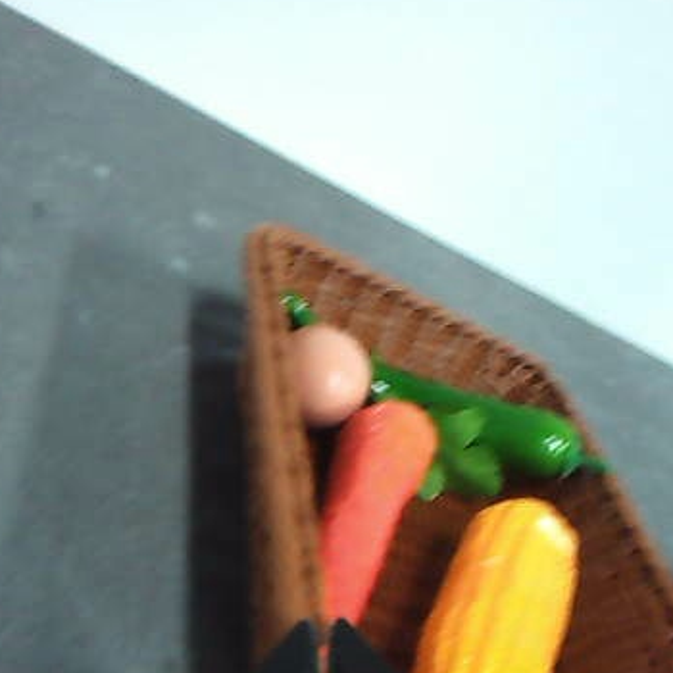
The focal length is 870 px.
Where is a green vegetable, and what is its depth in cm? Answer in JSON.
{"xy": [504, 433], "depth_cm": 41.5}
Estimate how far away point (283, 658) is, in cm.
10.7
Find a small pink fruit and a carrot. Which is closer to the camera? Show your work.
Small pink fruit: pixel (327, 373), depth: about 37.0 cm
Carrot: pixel (366, 498), depth: about 32.0 cm
Depths: 32.0 < 37.0
Closer: carrot
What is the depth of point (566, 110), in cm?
75.6
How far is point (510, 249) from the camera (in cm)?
83.3
